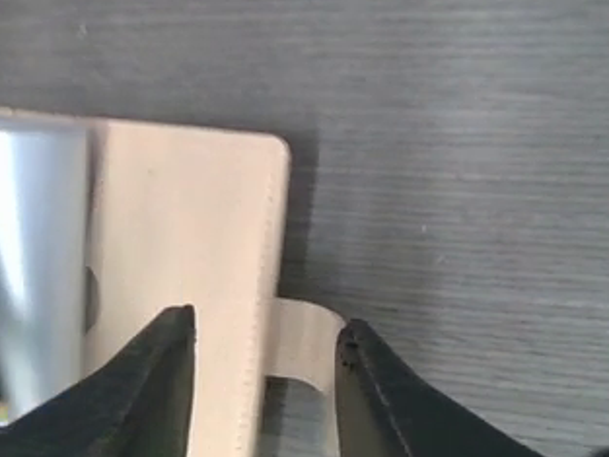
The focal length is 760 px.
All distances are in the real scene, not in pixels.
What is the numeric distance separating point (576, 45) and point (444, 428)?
0.437 ft

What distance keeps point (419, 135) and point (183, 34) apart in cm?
7.4

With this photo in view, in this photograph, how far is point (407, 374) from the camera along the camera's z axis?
112 millimetres

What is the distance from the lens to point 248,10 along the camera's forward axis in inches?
8.46

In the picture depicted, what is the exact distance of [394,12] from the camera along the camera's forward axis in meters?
0.20

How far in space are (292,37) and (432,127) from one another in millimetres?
46

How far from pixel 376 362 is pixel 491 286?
90 mm

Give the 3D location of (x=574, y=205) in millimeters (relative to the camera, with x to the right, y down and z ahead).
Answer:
(68, -6, 193)

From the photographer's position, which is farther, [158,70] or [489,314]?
[158,70]

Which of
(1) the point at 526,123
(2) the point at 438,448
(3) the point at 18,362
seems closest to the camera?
(2) the point at 438,448

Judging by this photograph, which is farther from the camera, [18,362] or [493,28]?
[18,362]

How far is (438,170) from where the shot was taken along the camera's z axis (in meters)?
0.20

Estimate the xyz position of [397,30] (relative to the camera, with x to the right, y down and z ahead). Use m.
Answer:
(0.025, -0.053, 0.204)

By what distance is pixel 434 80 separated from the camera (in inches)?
7.94

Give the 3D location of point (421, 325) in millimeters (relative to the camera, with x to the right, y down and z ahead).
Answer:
(31, 26, 203)

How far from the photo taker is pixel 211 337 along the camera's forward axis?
0.20 m

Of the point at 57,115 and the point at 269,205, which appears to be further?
the point at 57,115

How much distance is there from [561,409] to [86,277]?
0.14 metres

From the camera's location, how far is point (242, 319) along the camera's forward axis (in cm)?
20.0

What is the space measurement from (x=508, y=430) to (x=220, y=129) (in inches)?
4.45

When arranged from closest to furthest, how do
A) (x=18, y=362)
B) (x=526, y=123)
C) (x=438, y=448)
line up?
(x=438, y=448), (x=526, y=123), (x=18, y=362)

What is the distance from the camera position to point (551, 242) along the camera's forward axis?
19.5 centimetres

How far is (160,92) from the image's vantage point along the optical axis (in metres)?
0.22
